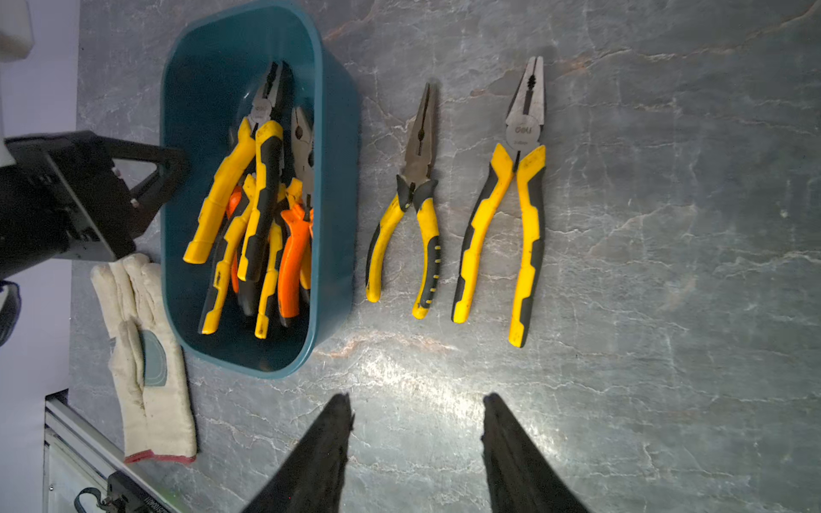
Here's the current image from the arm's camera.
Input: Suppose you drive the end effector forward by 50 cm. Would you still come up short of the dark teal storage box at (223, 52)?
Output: no
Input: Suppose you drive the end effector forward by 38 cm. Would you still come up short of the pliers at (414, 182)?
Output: no
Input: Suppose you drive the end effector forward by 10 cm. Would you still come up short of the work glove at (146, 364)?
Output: yes
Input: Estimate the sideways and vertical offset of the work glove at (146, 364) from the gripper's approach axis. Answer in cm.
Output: In the gripper's own frame, pointing the fingers straight at the work glove at (146, 364) calls for a shift of 33.7 cm to the left and 19.5 cm down.
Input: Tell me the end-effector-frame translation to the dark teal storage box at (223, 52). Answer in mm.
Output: Using the gripper's own axes, the move from the fingertips to the dark teal storage box at (223, 52) is 158 mm to the left, 118 mm up and 217 mm forward.
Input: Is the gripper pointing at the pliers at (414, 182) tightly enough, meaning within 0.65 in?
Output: no
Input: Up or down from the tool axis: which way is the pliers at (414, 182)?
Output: To aim directly at the pliers at (414, 182), the end effector must shift, in its own frame, up.
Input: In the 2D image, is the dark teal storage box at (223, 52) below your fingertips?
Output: No.
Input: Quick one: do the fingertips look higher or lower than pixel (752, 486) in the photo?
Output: In the photo, the fingertips appear higher than pixel (752, 486).
